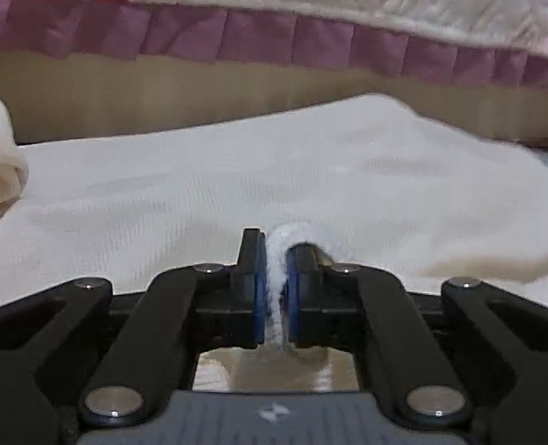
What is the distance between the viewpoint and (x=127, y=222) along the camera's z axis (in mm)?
328

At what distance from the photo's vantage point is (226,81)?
1.517 feet

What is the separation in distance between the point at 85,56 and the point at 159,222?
16.8cm

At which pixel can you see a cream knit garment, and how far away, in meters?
(191,190), 0.362 meters

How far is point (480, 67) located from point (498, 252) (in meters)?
0.231

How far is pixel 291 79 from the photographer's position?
0.480 m

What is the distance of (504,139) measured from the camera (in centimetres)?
62.6

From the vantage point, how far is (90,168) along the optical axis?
0.381m

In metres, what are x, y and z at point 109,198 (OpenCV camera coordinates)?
(-0.105, -0.013, 0.343)

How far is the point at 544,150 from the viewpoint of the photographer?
64.5 cm

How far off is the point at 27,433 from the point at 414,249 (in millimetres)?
352

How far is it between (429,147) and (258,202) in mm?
183

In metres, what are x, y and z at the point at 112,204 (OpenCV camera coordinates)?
(-0.101, -0.009, 0.337)

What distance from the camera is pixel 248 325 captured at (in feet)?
0.337

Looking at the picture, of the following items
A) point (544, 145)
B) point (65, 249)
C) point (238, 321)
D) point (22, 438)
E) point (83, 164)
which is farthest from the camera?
point (544, 145)

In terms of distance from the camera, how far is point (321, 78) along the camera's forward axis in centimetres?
48.9

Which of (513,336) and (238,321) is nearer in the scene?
(513,336)
